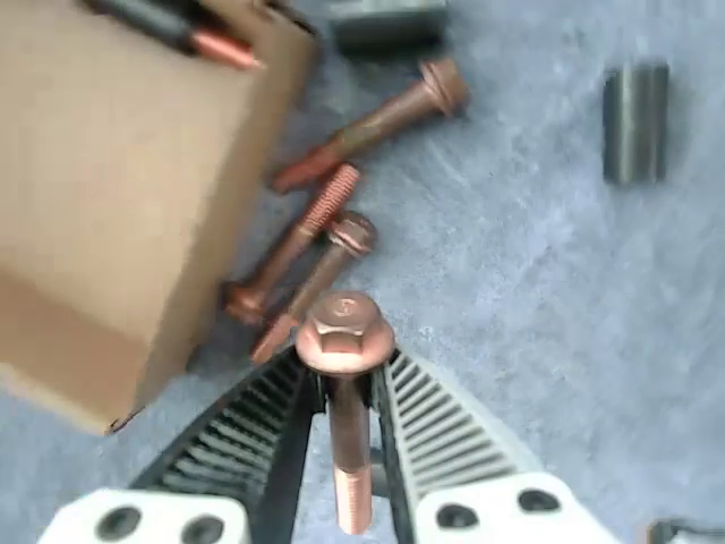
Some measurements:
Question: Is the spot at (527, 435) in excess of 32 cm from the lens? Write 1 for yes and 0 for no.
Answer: 0

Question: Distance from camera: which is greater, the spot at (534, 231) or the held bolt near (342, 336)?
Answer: I'd go with the spot at (534, 231).

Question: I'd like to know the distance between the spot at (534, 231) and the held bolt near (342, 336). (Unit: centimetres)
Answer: Roughly 10.1 cm in a straight line.

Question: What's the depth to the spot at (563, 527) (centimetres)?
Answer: The depth is 7.0 cm.

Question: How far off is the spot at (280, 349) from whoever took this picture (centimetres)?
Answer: I'd estimate 21.2 cm.

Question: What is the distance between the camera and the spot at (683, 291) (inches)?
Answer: The camera is 7.1 in from the spot at (683, 291).

